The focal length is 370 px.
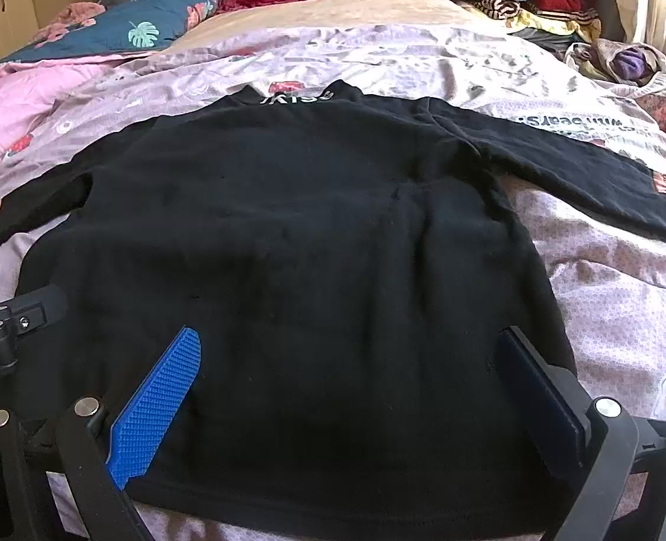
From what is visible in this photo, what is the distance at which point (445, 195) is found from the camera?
0.260 m

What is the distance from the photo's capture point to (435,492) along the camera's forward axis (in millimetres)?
136

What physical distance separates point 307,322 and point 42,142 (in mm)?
609

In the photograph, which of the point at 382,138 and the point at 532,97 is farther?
the point at 532,97

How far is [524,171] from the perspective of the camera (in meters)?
0.259

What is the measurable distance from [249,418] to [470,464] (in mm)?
108

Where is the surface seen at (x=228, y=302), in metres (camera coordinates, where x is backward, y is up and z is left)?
(-0.214, -0.020, 0.063)

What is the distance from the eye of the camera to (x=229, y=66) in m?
0.576

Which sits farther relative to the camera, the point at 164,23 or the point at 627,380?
the point at 164,23

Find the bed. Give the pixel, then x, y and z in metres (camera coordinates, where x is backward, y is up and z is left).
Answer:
[646,291], at (-0.185, -0.023, -0.220)

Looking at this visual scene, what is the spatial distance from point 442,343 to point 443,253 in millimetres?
63

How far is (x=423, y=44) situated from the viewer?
58.6cm

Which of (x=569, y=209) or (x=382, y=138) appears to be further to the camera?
(x=382, y=138)

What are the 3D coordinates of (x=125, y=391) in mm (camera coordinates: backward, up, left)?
(-76, -31, 51)

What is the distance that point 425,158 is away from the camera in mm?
296

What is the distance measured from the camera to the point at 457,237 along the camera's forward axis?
0.228 m

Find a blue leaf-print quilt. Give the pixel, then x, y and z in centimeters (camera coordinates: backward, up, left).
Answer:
[137,19], at (-82.1, 76.9, 63.8)

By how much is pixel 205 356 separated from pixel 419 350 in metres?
0.117

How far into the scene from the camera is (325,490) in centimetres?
14.3
